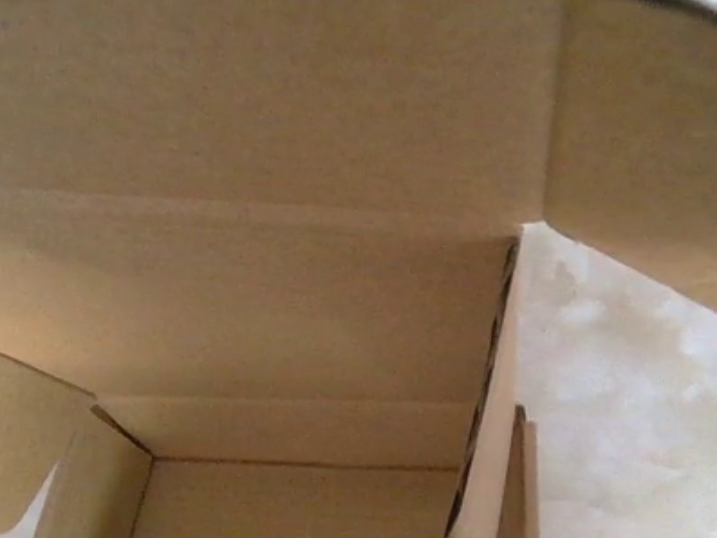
How far from the camera would you say the spot at (31,531) is?
Answer:
11.0in
Between the spot at (201,454) and the spot at (405,396), which is at greater depth?
Answer:
the spot at (201,454)
What's the distance from my viewpoint to the spot at (246,360)?
Answer:
6.6in
